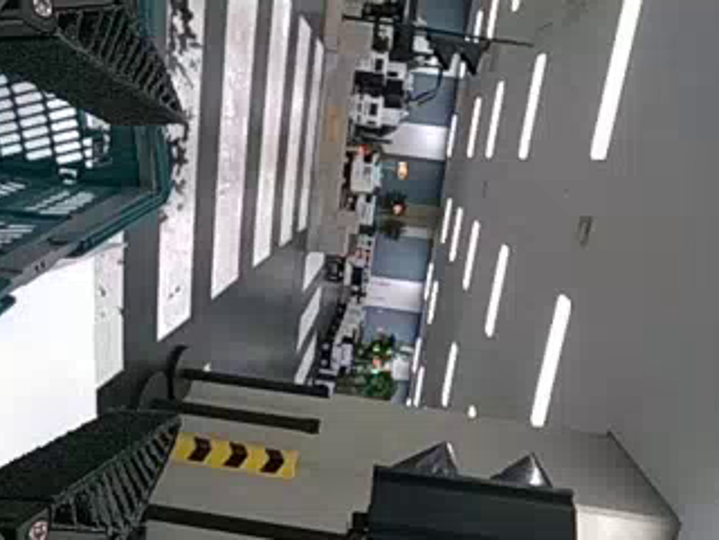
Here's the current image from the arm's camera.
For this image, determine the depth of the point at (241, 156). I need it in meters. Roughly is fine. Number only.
3.4

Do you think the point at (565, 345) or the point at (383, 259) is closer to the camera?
point at (565, 345)

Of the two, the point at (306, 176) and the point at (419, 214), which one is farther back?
point at (419, 214)

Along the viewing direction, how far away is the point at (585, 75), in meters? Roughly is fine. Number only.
4.5

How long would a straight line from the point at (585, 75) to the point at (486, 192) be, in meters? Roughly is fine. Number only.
3.8

